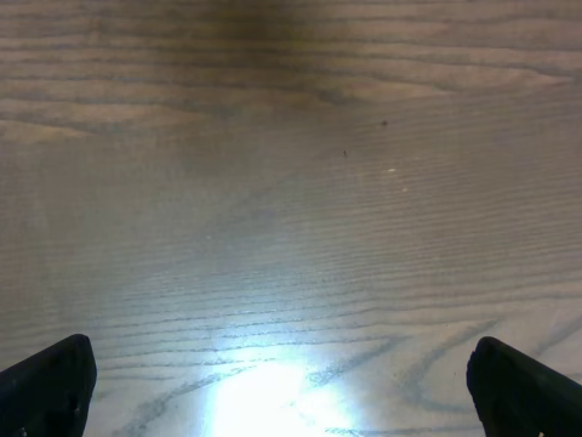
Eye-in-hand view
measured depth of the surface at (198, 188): 27.8 cm
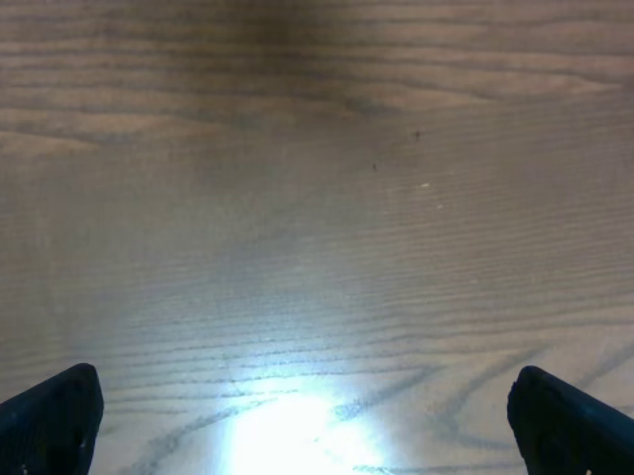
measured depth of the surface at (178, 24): 27.2 cm
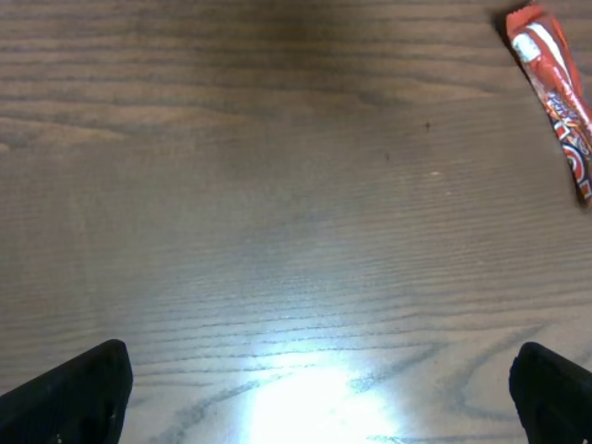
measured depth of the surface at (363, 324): 29.0 cm
